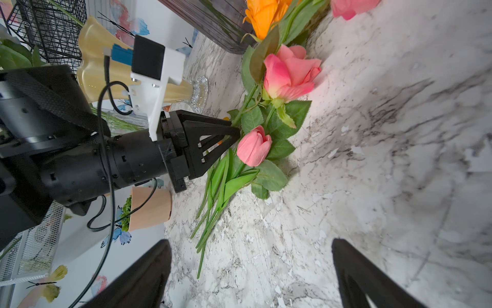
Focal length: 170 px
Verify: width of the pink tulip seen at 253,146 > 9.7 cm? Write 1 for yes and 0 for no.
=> 0
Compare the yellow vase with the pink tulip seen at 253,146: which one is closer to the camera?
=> the pink tulip
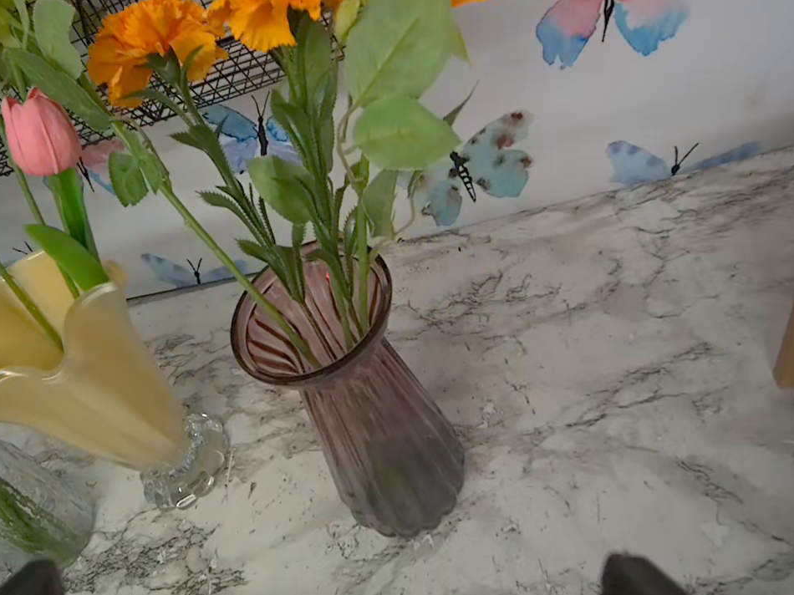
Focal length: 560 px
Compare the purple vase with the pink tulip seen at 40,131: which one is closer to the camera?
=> the pink tulip
